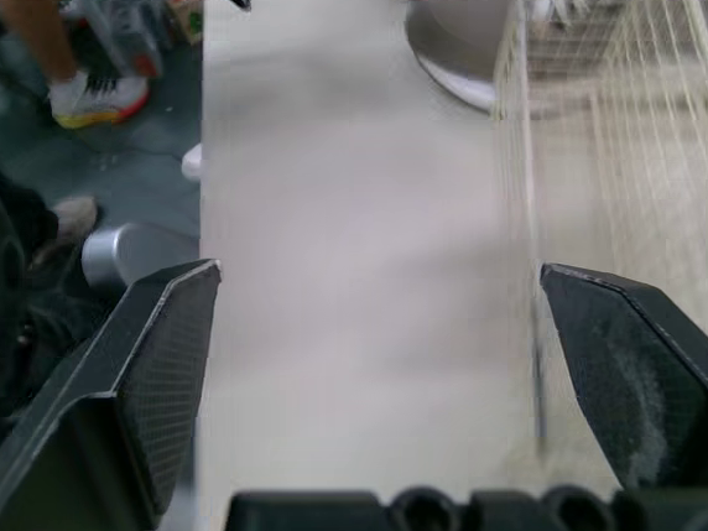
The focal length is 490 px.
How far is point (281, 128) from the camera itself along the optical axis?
354mm

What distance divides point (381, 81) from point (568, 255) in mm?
187

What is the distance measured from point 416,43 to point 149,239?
290 mm

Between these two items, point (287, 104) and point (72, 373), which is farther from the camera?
point (287, 104)

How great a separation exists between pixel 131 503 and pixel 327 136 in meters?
0.30

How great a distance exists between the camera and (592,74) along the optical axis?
0.33 meters

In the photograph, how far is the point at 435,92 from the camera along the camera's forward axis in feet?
1.16

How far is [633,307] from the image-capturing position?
0.242 feet

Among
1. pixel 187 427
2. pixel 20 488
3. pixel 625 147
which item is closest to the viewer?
pixel 20 488

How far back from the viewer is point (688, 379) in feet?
0.21

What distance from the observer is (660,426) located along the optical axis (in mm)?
68

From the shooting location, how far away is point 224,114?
0.36 metres

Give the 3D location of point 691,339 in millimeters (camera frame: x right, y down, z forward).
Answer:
(47, 10, 67)

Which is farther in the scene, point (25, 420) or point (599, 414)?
point (599, 414)

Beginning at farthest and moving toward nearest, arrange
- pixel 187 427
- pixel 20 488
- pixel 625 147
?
pixel 625 147, pixel 187 427, pixel 20 488

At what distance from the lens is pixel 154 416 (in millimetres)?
68

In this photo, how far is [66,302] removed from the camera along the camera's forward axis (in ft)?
1.30

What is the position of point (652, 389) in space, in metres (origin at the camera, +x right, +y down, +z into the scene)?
(0.043, 0.018, 0.069)

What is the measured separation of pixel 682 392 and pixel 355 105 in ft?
1.06

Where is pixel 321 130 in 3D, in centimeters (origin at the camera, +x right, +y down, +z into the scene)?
(-2.4, -9.8, 34.8)

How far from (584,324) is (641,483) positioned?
0.03 m

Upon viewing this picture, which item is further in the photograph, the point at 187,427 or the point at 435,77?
the point at 435,77

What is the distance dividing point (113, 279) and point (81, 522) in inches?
15.35
